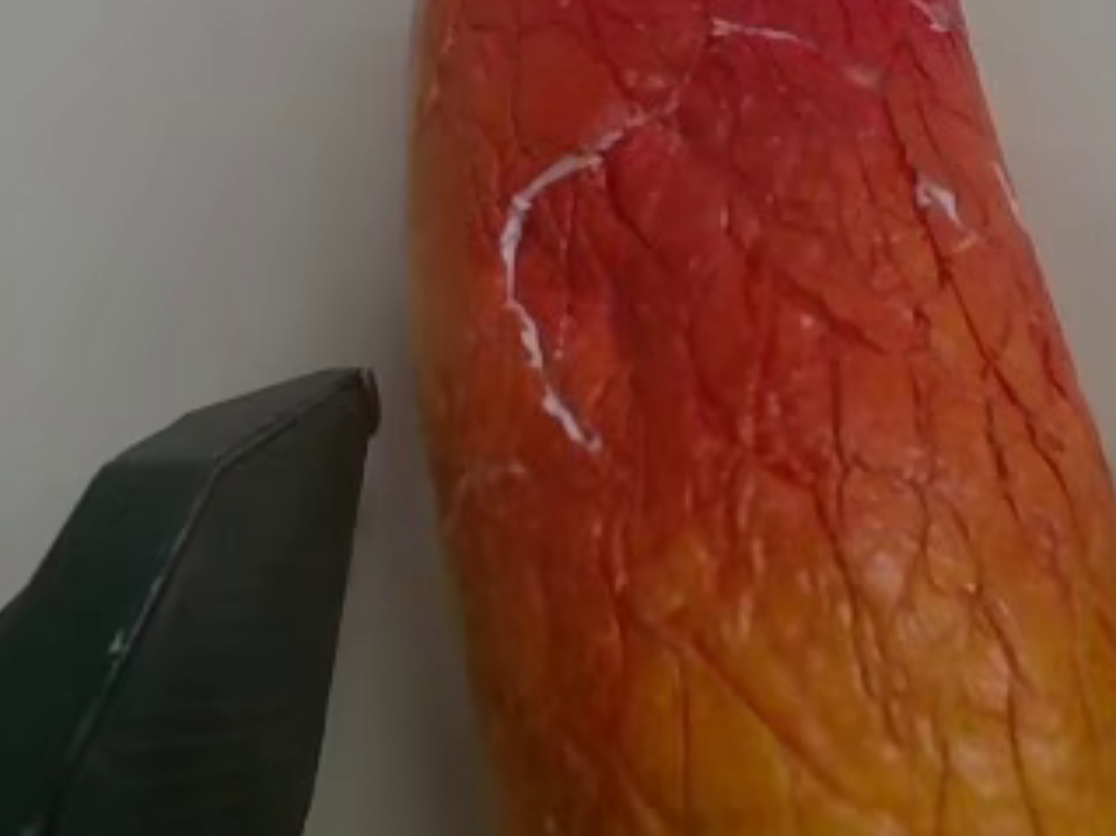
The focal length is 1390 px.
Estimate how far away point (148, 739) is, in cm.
6.2
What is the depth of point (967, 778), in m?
0.07
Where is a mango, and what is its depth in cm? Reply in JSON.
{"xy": [778, 480], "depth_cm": 7.2}
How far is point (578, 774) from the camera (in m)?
0.07
